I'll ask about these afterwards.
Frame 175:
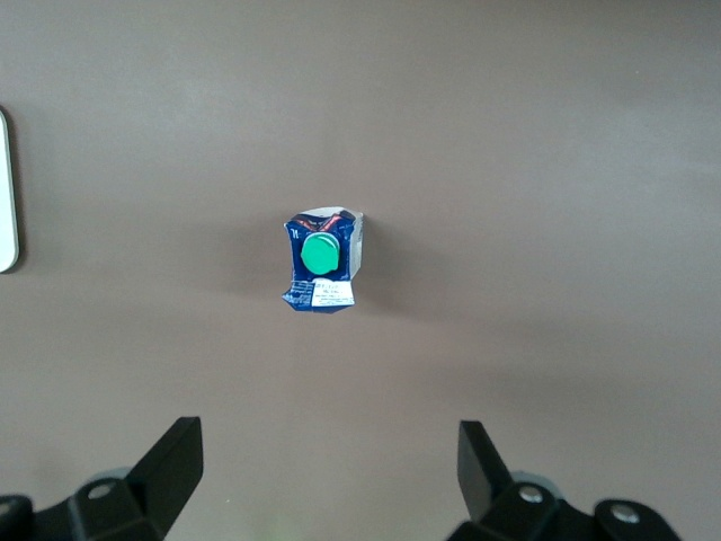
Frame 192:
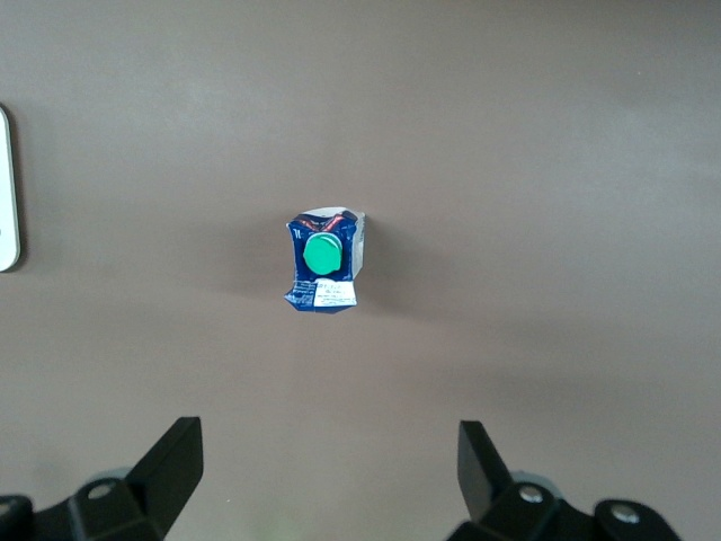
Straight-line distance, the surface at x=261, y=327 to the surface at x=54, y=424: 0.344 metres.
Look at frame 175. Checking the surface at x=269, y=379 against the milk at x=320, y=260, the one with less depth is the milk at x=320, y=260.
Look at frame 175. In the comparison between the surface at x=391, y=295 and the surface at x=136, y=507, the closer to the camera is the surface at x=136, y=507.
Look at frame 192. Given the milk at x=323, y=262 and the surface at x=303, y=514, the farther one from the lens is the surface at x=303, y=514.
